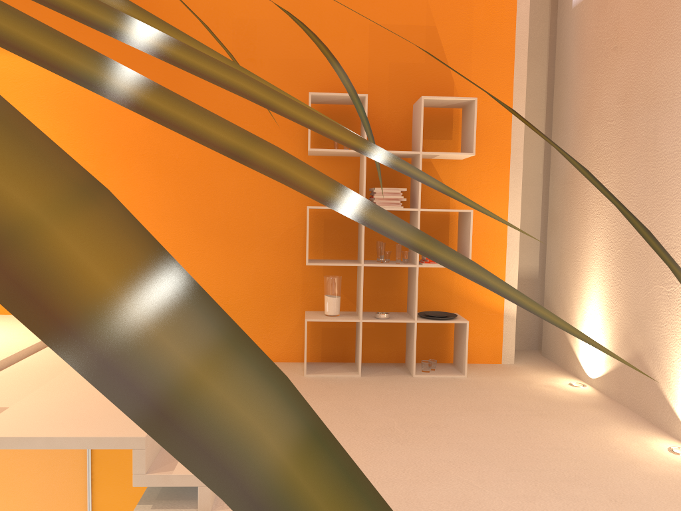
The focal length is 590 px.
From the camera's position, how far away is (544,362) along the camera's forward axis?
188 inches

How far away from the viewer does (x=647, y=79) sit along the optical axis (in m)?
3.52

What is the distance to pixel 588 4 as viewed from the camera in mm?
4288

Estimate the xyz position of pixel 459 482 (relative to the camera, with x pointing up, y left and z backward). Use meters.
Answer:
(-1.00, -0.53, -2.61)

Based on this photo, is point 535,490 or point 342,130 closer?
point 342,130

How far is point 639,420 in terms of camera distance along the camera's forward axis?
3.46m

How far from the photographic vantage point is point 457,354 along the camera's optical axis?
4.51 m

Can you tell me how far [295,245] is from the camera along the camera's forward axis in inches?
179

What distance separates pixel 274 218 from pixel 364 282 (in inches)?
33.6

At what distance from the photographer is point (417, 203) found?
4190 mm

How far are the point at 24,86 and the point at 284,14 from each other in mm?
1986

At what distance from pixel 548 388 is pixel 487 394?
19.2 inches

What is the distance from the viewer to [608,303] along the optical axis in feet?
12.9

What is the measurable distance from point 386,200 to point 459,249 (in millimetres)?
747

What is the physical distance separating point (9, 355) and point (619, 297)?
12.0 ft

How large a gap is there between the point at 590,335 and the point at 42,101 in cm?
433

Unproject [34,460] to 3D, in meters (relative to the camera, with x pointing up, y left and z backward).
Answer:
(-1.27, 1.90, -3.65)

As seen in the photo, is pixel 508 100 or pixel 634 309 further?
pixel 508 100

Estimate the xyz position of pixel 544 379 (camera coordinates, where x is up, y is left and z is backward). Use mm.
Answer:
(-900, -1479, -4280)

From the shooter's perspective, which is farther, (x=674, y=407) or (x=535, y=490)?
(x=674, y=407)

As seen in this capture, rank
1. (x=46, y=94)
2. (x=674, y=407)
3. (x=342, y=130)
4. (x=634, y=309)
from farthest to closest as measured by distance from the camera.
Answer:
1. (x=46, y=94)
2. (x=634, y=309)
3. (x=674, y=407)
4. (x=342, y=130)

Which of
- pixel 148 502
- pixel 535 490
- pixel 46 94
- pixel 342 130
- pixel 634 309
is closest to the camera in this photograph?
pixel 342 130

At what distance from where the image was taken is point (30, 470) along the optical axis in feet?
11.8
